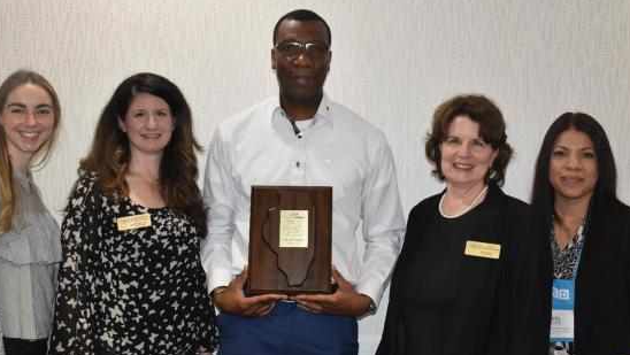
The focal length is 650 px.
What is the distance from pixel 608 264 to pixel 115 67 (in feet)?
7.37

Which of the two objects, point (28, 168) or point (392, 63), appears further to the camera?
point (392, 63)

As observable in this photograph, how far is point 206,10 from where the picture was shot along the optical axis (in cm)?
300

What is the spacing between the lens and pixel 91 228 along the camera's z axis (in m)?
2.14

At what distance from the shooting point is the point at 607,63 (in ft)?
10.0

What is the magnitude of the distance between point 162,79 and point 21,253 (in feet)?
2.55

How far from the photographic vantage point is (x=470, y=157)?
2.24 metres

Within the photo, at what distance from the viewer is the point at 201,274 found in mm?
2372

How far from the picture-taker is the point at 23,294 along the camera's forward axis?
214 cm

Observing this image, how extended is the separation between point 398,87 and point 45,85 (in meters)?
1.55

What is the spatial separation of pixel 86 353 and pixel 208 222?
657 mm

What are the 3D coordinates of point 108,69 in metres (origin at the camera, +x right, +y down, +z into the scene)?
(-0.98, -0.51, 3.02)

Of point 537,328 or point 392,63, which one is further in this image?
point 392,63

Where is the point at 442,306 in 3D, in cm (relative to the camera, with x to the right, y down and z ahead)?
(42, 42, 216)

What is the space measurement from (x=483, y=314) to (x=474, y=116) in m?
0.67

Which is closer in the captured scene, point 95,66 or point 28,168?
point 28,168

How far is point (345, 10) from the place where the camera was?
3006 millimetres

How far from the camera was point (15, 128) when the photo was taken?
2.22 metres

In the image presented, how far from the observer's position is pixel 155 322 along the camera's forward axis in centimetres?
217

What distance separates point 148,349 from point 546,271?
4.37ft

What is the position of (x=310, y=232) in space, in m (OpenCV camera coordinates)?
(-0.01, 0.19, 2.22)
